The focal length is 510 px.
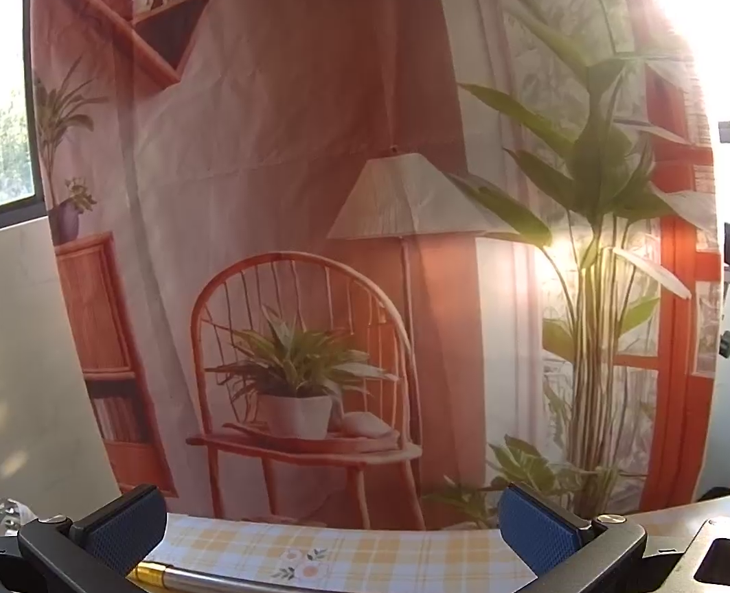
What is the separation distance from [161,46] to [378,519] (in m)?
0.96

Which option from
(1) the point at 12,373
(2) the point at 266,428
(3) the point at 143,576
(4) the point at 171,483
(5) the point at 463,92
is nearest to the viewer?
(3) the point at 143,576

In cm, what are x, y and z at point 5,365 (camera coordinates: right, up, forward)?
(-95.3, -15.3, 112.8)

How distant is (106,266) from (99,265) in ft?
0.07

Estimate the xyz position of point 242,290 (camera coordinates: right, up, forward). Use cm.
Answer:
(-21.0, 1.2, 87.2)

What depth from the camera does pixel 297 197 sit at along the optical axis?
2.647 ft

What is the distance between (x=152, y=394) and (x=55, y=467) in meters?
0.56

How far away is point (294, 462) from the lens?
3.032 feet

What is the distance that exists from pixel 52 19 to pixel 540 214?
1.06 metres

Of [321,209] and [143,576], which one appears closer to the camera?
[143,576]

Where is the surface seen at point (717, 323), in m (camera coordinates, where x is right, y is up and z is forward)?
(0.541, -0.021, 0.659)

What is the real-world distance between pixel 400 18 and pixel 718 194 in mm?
535

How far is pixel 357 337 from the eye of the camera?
83.6 centimetres

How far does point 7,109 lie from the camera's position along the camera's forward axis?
3.987 feet

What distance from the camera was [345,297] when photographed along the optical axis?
82.5cm

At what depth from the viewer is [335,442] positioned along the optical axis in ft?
2.92

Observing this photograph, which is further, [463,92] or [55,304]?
[55,304]

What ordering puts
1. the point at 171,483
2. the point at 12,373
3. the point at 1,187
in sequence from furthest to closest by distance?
the point at 1,187 → the point at 12,373 → the point at 171,483

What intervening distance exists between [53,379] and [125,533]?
4.454ft

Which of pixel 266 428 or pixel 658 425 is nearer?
pixel 658 425

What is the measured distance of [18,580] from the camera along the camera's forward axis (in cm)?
6.5

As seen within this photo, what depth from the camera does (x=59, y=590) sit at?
0.06 m

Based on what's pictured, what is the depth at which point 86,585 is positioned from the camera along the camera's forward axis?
0.196ft
